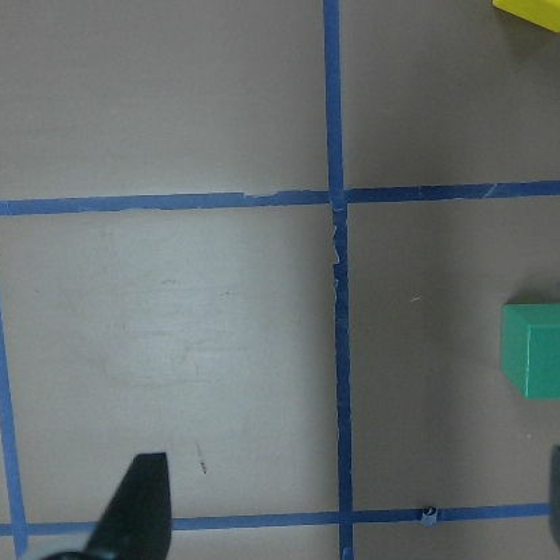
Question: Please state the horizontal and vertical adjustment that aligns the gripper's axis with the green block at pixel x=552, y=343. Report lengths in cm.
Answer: Right: 14.2 centimeters and down: 3.3 centimeters

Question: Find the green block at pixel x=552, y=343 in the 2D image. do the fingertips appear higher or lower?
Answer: Lower

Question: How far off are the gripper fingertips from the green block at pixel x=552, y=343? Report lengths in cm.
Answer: Approx. 27.2 centimeters

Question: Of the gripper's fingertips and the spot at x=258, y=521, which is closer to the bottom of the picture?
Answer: The spot at x=258, y=521

